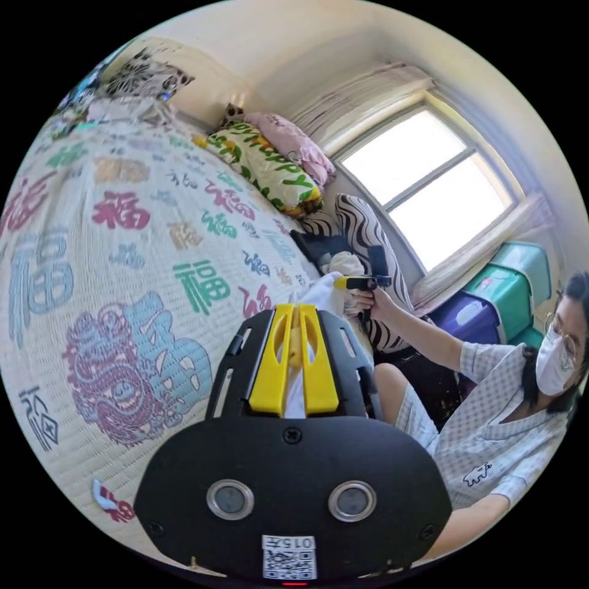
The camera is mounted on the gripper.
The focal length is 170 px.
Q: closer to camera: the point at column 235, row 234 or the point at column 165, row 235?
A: the point at column 165, row 235
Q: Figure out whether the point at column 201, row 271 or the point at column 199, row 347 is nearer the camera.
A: the point at column 199, row 347
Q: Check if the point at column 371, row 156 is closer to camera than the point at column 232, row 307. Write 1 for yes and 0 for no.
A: 0
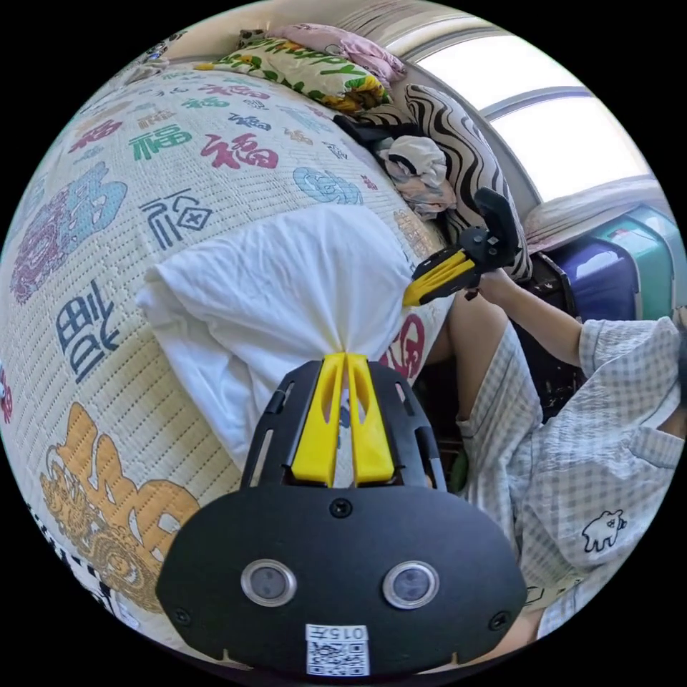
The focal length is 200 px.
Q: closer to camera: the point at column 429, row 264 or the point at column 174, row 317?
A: the point at column 174, row 317
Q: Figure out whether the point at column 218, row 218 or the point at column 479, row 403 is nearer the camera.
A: the point at column 218, row 218
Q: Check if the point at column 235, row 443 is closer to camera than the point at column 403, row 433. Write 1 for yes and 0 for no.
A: 0
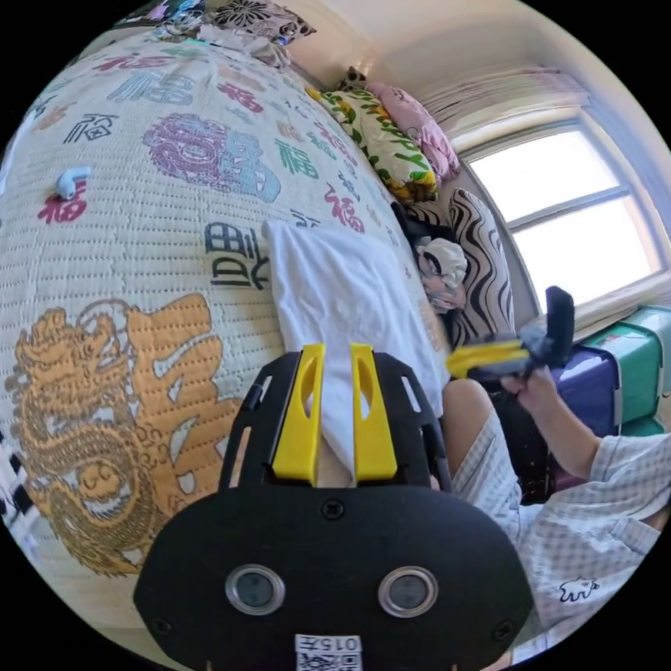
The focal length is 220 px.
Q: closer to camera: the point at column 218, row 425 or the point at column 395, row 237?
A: the point at column 218, row 425
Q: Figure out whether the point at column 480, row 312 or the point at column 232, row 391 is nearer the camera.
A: the point at column 232, row 391
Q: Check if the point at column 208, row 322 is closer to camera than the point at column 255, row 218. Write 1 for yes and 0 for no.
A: 1
